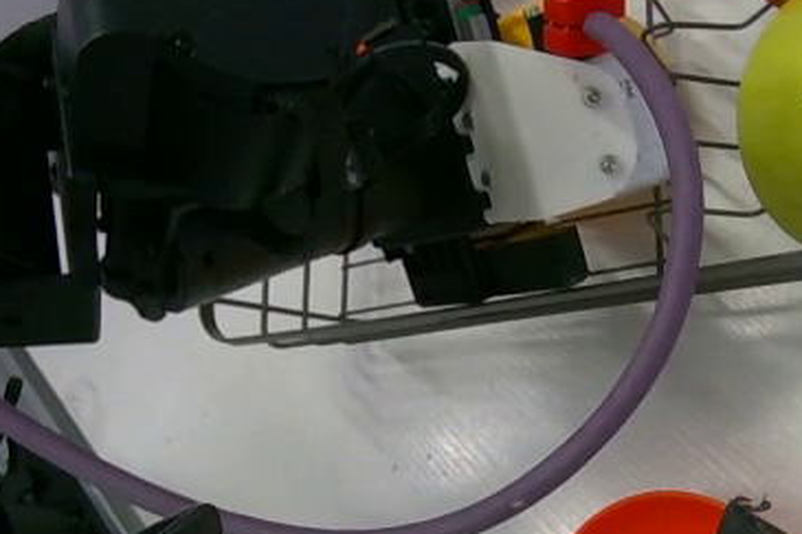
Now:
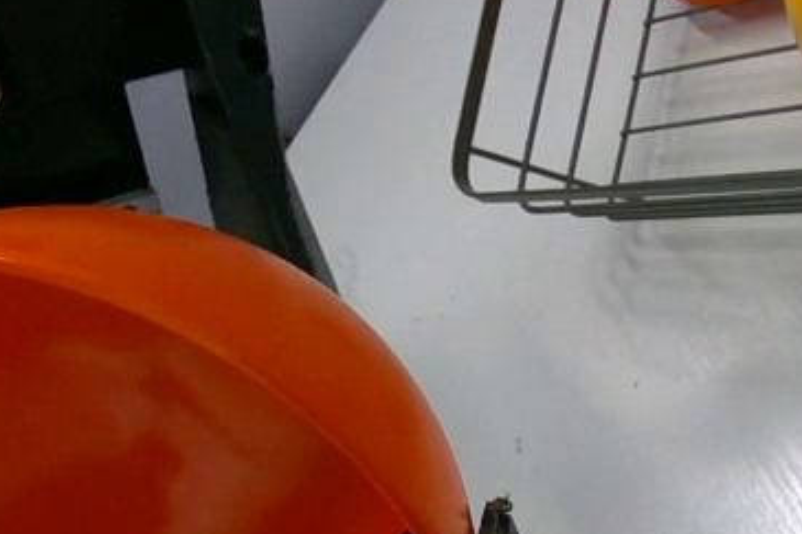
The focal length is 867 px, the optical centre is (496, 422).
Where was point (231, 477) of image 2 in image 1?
out of view
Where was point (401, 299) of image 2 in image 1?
[146, 441]
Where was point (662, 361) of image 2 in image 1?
[411, 460]
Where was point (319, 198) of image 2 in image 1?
[38, 353]
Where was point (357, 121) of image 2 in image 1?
hidden
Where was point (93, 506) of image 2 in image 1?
out of view
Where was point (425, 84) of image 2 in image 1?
hidden
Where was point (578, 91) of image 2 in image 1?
hidden
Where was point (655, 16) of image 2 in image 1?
hidden
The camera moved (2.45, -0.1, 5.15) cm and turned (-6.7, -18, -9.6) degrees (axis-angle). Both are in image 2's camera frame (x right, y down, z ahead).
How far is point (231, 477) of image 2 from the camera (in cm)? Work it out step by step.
Same point in image 1: out of view, so can't triangulate
Depth by eye ≈ 17.6 cm
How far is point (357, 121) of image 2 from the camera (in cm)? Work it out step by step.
Same point in image 1: hidden, so can't triangulate
Depth by eye ≈ 67.2 cm
